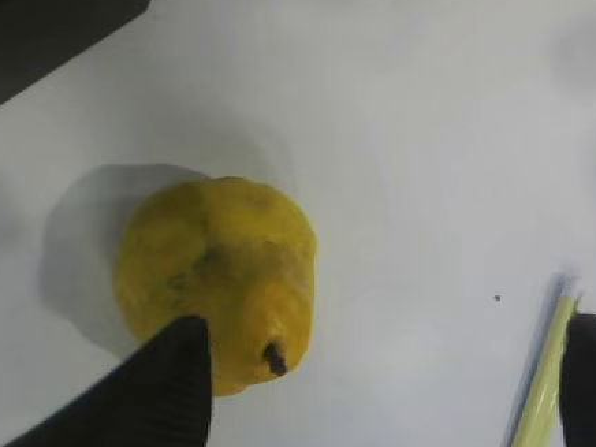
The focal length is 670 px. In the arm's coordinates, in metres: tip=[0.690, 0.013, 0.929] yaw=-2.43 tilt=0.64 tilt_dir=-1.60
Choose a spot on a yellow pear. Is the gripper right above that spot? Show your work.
Yellow pear: at (220, 250)
Spot straight below the gripper: (270, 323)
Offset right in the picture ≈ -0.009 m
Offset up in the picture ≈ 0.020 m
Picture right, in the arm's axes = (cos(yaw), sin(yaw)) = (cos(-2.43), sin(-2.43)) = (-0.757, -0.653)
Picture up, in the arm's axes = (-sin(yaw), cos(yaw)) = (0.653, -0.757)
Move = offset right · picture right + offset up · picture up = -0.009 · (-0.757, -0.653) + 0.020 · (0.653, -0.757) = (0.020, -0.009) m
Target = tip + move = (0.690, 0.013) + (0.020, -0.009) = (0.710, 0.004) m
Length of the move = √(0.020² + (-0.009)²) = 0.022 m
Lined up (within 0.02 m)? 0.022 ≥ 0.02, so no
